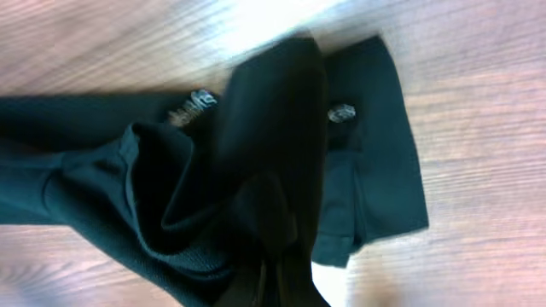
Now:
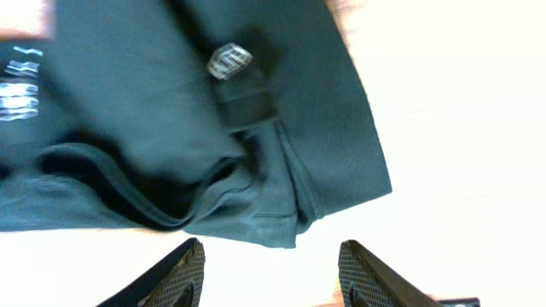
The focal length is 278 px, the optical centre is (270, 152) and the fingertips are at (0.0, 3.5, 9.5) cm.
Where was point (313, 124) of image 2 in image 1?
[377, 167]
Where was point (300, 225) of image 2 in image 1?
[354, 245]
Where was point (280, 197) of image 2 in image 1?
[344, 219]
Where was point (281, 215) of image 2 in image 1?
[343, 234]
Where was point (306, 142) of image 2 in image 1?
[370, 180]
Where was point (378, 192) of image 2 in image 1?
[414, 227]
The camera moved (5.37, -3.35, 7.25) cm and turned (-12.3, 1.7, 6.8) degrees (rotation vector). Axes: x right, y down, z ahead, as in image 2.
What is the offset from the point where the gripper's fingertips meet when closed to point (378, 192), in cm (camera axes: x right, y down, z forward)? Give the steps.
In image 1: (414, 227)
Lens distortion: small
Without the rotation = (414, 227) rotated by (12.3, -1.7, -6.8) degrees = (404, 149)
Shift in y = 149 - 192 = -43 px
Pixels from centre = 149 - 152 = -3 px
Depth = (focal length · move down - pixels from centre · move ahead) / shift = (278 · (-3.35) - (-3) · 7.25) / (-43) = (-931.3 - (-21.75)) / (-43) = -909.55 / (-43) = 21.2 cm
Right of the camera = (x - centre x) · depth / focal length = (378 - 270) · 21.2 / 278 = 8.2 cm
Down from the camera = (y - centre y) · depth / focal length = (192 - 152) · 21.2 / 278 = 3.1 cm
Offset = (right, down, depth) - fingertips = (8.2, 3.1, 21.2) - (0.0, 3.5, 9.5) = (8.2, -0.4, 11.7) cm
Between the fingers? no
